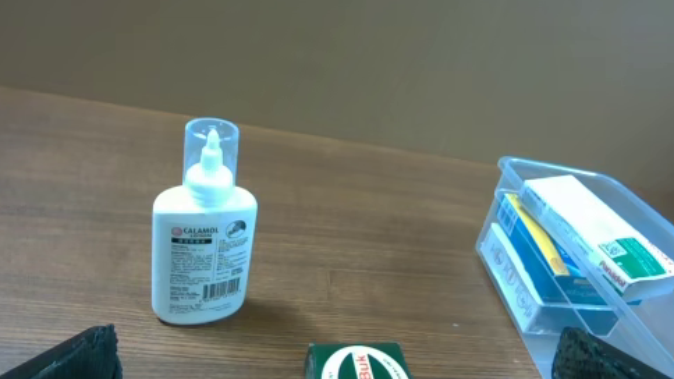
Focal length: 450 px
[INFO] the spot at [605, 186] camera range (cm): 44
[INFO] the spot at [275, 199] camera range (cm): 47
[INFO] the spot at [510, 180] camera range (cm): 41
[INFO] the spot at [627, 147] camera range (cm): 69
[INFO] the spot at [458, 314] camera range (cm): 38
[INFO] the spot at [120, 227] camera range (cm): 38
